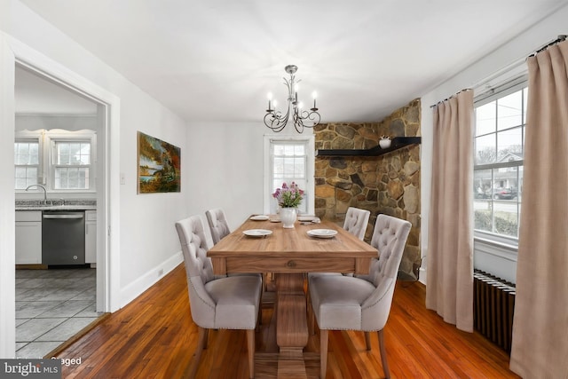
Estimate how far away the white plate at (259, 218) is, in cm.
305.8
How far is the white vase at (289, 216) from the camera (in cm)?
240.0
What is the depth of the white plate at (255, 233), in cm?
202.1
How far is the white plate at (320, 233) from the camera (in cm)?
202.7
